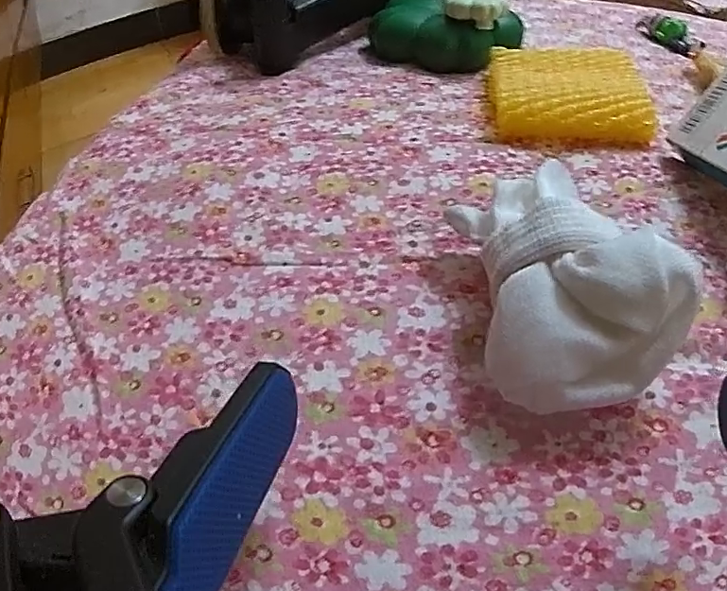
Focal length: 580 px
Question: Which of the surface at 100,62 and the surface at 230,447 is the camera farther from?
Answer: the surface at 100,62

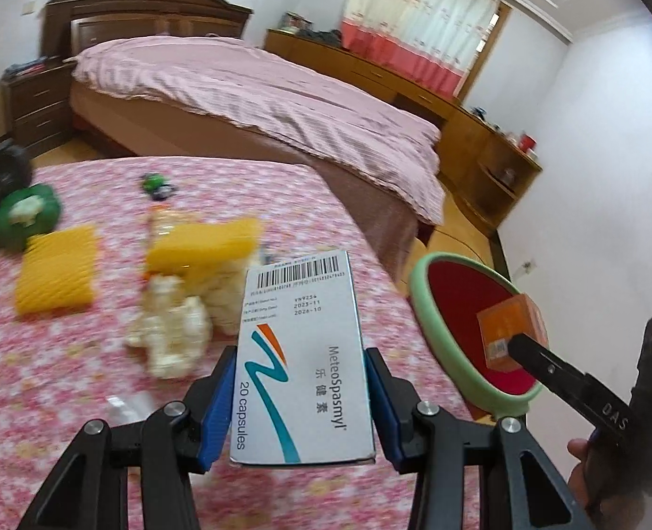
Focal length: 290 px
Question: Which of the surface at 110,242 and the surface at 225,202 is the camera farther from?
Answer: the surface at 225,202

